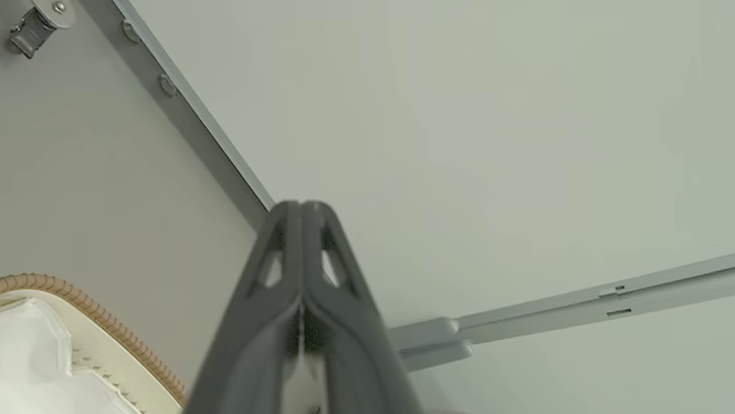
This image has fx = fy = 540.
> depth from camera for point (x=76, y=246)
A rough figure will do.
22 inches.
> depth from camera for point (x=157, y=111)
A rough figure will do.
30 inches.
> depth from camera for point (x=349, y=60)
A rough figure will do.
27 inches.
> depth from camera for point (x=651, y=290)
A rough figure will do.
35 inches.
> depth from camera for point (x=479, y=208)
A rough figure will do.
32 inches.
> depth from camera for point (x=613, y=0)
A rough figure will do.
24 inches.
